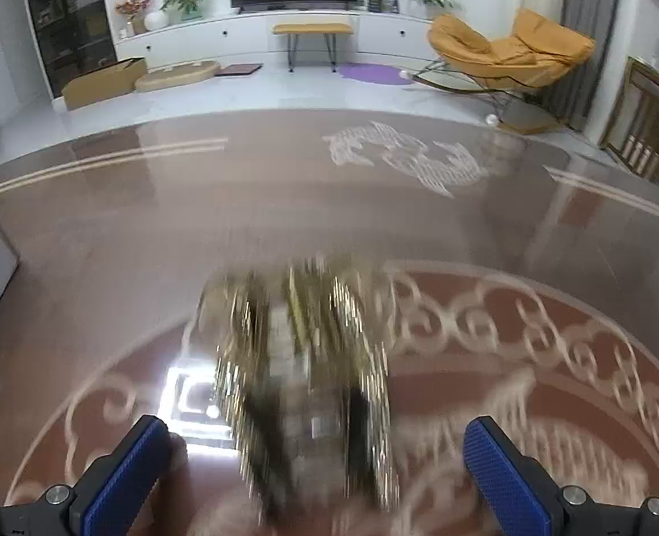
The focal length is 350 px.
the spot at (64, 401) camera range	107 mm.
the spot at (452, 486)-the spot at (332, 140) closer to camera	The spot at (452, 486).
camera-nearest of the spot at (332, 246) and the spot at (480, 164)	The spot at (332, 246).
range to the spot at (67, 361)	120 mm.
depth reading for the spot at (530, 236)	178 mm.
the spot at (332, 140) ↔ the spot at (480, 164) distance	105 mm.
